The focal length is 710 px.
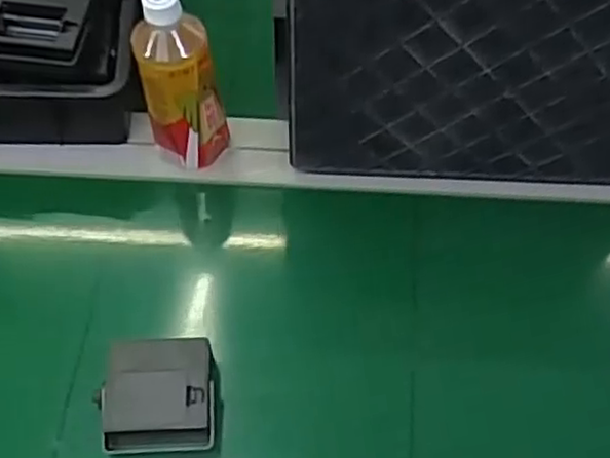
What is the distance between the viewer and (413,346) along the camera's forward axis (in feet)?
3.78

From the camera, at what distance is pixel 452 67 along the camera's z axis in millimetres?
608

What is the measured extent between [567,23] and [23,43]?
0.47 meters

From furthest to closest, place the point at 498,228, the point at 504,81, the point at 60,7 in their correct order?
the point at 498,228
the point at 60,7
the point at 504,81

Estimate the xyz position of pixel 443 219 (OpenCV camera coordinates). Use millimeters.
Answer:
(220, -13, 1128)

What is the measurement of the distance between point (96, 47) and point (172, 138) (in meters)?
0.11

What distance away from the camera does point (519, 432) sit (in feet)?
3.40

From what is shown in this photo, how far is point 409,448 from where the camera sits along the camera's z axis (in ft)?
3.59

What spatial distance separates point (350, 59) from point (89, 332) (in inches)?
13.37

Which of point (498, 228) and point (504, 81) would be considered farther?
point (498, 228)

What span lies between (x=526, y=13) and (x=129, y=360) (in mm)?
420

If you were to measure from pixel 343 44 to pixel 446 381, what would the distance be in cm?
68.8

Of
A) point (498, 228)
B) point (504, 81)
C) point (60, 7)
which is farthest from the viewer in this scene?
point (498, 228)

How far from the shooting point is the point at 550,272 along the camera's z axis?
3.310 ft

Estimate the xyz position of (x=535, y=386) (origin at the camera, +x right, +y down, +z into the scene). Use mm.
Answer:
(342, 234, 1022)

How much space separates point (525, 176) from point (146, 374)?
415 mm

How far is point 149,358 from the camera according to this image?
0.59m

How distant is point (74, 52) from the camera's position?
67.0 centimetres

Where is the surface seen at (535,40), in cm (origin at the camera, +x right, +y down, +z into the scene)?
(18.5, -14.9, 58.2)

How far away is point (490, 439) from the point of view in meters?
1.07

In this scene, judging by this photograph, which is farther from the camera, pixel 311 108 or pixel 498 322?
pixel 498 322

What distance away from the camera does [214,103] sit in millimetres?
701
